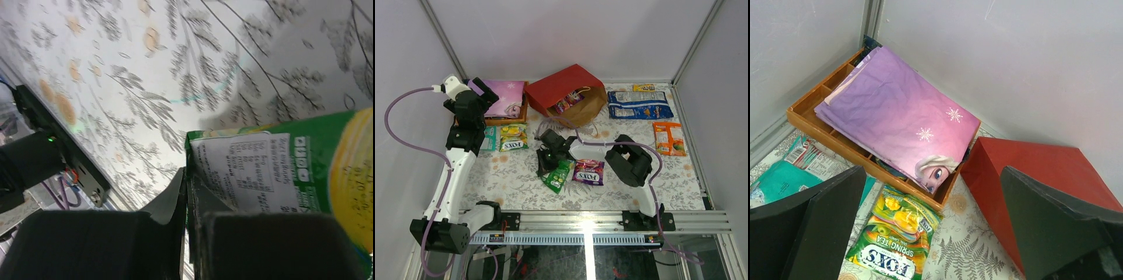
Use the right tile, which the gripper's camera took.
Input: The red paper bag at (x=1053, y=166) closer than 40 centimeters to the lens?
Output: No
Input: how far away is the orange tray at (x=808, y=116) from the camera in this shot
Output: 44.4 centimeters.
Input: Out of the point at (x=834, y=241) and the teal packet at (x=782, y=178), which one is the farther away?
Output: The teal packet at (x=782, y=178) sits farther back.
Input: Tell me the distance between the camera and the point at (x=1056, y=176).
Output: The depth is 46.9 centimeters.
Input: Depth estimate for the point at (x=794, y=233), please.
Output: Somewhere near 7.6 centimeters.
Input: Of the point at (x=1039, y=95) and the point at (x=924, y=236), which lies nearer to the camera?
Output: The point at (x=924, y=236), by the look of it.
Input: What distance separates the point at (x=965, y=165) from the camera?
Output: Its depth is about 51.6 centimeters.
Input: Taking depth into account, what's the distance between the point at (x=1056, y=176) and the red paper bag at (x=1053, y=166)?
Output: Looks like 3.0 centimeters.
